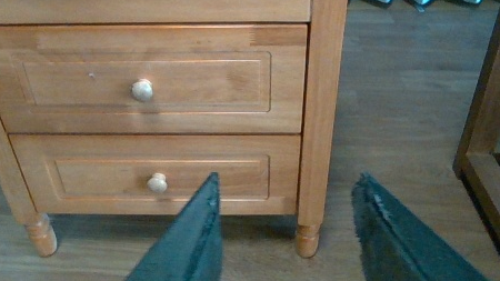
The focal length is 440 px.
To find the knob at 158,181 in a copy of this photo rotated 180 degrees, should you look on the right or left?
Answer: right
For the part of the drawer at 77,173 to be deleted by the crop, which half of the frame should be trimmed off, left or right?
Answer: left
